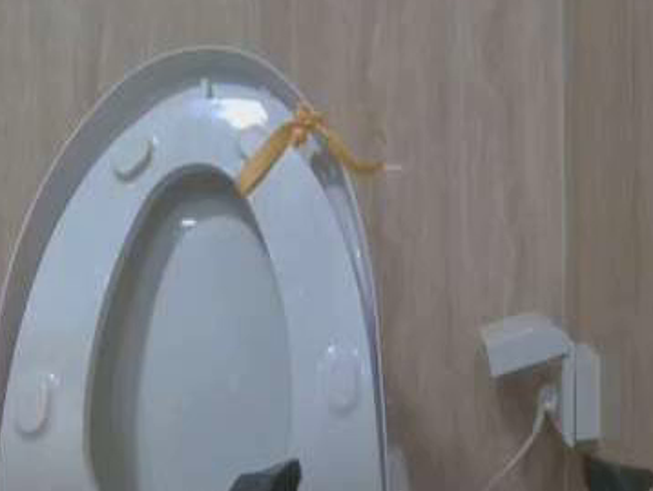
**Find how much deeper the surface at 489,351 is than the surface at 239,435 in this image. (in inches) Just the number.**
5.7

**Checking: how far is the raised lid near 70,344 from my camera right now in inches? Just the number.**
24.1

**Tell me which of the surface at 582,316 and the surface at 124,128 is more distant from the lens.**
surface at 582,316

**Tell me how far into the scene the surface at 507,305 sits, measured from the camera. (in inches) Just the number.**
35.8

**please estimate depth for the surface at 509,400
(in inches) Just the number.**
35.7

**How far is the surface at 489,351 from the surface at 509,400 in inches? Just the number.**
6.2

**What's the depth of the surface at 517,345 in this frame in inches? Just the number.**
30.7

